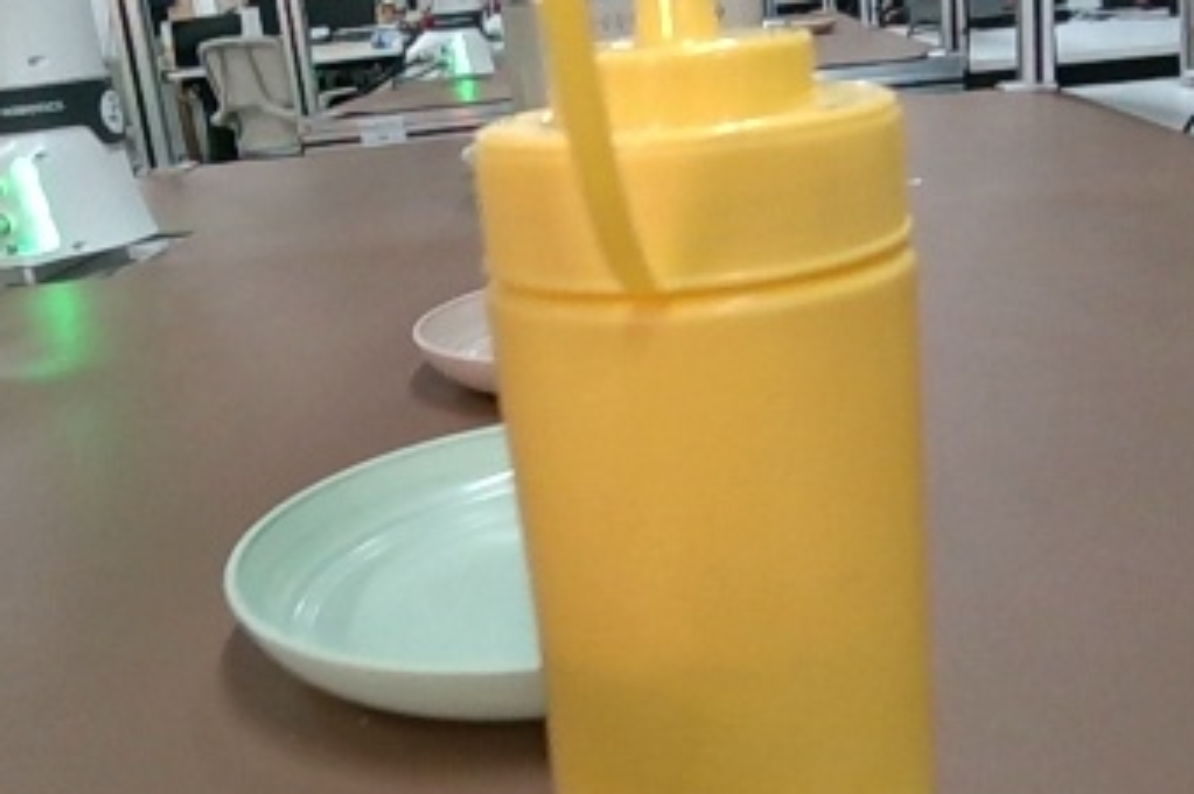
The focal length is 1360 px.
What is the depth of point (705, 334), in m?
0.167
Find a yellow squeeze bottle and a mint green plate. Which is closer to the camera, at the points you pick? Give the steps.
Yellow squeeze bottle: pixel (702, 260), depth: about 16.4 cm
Mint green plate: pixel (383, 585), depth: about 43.1 cm
Compare the depths: 16.4 < 43.1
Closer to the camera: yellow squeeze bottle
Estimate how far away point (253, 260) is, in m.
1.052
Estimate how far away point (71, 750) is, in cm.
36.3
